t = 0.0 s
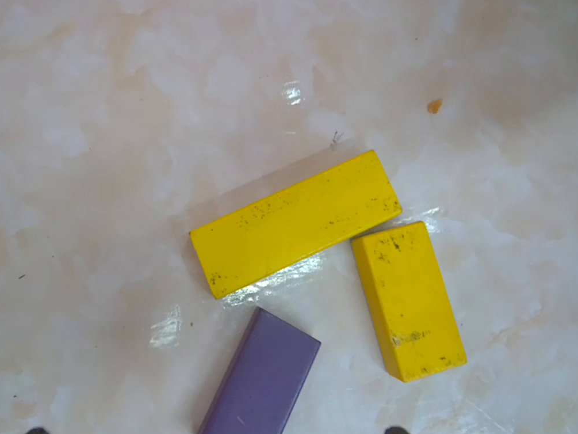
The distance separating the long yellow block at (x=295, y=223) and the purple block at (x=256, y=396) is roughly seven centimetres.
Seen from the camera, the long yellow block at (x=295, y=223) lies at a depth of seventeen centimetres.
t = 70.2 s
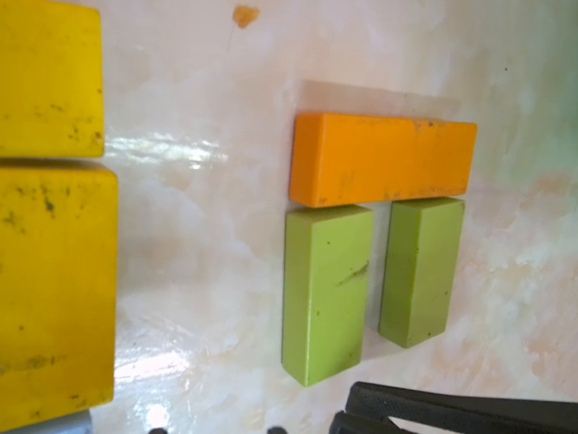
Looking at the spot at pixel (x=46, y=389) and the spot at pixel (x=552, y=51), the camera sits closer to the spot at pixel (x=46, y=389).
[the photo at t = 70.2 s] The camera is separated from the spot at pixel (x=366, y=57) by fifteen centimetres.
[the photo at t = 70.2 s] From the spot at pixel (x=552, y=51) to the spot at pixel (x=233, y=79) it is nineteen centimetres.
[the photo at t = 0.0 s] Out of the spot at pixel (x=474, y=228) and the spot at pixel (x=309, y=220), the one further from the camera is the spot at pixel (x=474, y=228).
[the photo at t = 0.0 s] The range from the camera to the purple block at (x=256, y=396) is sixteen centimetres.
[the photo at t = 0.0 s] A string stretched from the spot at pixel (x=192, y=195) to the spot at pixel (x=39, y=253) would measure seven centimetres.
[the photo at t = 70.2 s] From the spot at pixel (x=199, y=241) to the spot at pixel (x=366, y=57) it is nine centimetres.
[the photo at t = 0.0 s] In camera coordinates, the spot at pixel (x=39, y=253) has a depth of sixteen centimetres.
